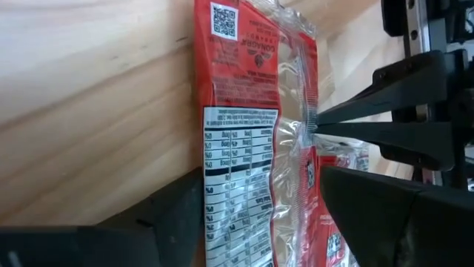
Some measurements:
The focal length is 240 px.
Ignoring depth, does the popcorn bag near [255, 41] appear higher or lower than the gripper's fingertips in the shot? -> higher
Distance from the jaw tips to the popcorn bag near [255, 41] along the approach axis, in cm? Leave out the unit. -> 1.4
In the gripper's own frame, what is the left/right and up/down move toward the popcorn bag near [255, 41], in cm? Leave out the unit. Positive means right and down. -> -0.3, -5.8
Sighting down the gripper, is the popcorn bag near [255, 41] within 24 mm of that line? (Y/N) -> N
